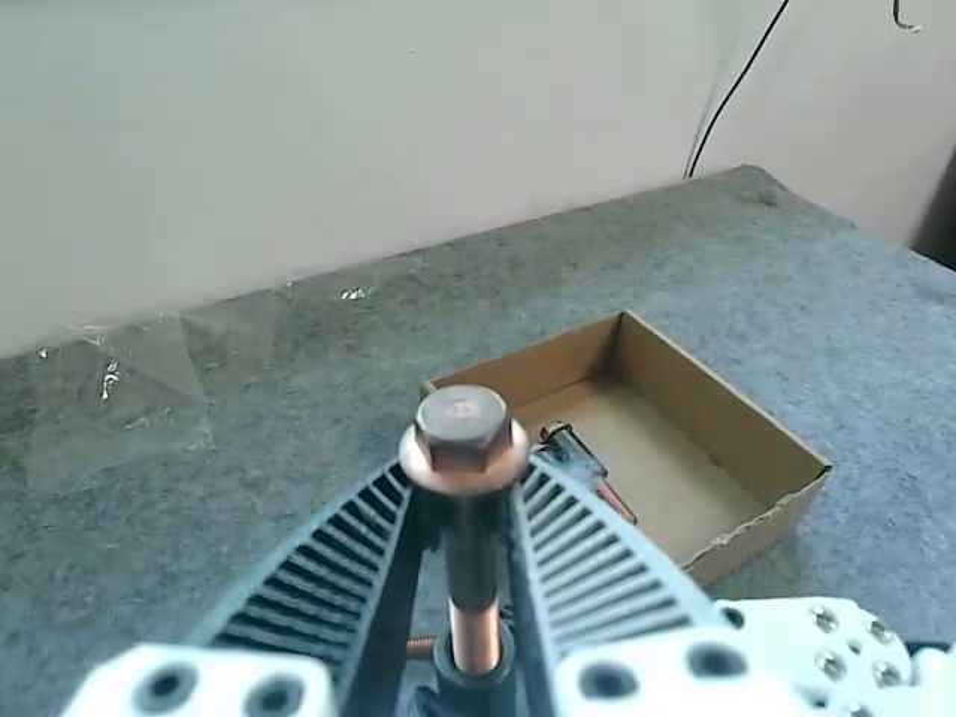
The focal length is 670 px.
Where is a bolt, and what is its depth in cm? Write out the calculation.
Pixel: (465, 427)
Opposite edges: (416, 426), (508, 426)
Apparent span = 508 - 416 = 92 px
Real span ~ 1.6 cm
Distance = focal length * real span / apparent span = 670 * 1.6 / 92 = 11.7 cm
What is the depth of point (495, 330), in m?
0.488
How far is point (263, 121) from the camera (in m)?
0.444
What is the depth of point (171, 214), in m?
0.446
